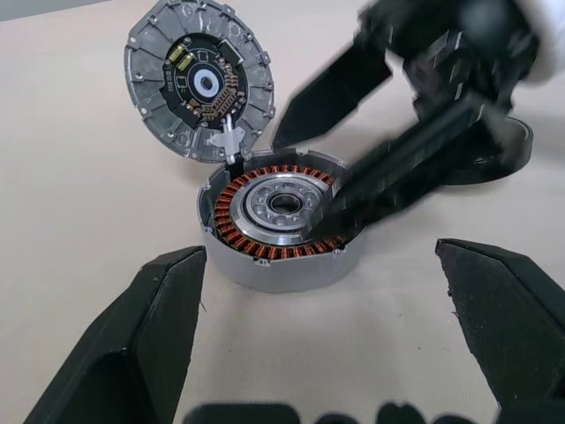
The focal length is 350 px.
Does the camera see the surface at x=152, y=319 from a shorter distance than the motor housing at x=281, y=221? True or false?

true

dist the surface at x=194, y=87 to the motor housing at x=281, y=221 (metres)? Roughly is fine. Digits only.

0.08

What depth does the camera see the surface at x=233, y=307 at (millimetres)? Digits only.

146

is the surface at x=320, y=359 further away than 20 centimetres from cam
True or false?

false

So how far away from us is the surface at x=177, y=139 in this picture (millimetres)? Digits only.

167

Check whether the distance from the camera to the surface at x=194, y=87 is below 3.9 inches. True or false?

false

